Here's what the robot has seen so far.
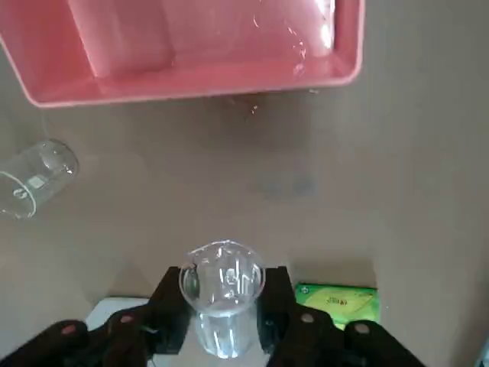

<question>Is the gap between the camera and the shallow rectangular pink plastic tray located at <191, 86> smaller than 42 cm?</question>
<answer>yes</answer>
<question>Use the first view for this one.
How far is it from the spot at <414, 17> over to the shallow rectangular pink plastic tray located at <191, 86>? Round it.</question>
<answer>24 cm</answer>
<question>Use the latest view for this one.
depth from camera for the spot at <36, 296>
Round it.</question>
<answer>68 cm</answer>
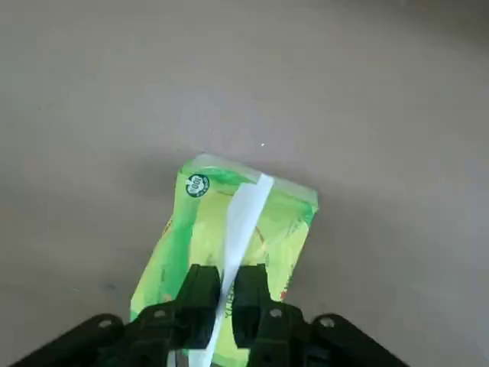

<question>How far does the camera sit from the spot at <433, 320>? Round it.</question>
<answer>25 cm</answer>
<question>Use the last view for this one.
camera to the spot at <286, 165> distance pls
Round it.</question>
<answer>24 cm</answer>
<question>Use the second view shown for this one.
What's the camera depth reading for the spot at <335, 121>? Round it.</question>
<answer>24 cm</answer>
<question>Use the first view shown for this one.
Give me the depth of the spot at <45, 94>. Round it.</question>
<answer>31 cm</answer>
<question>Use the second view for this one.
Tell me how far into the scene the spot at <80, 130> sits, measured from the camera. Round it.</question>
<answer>24 cm</answer>
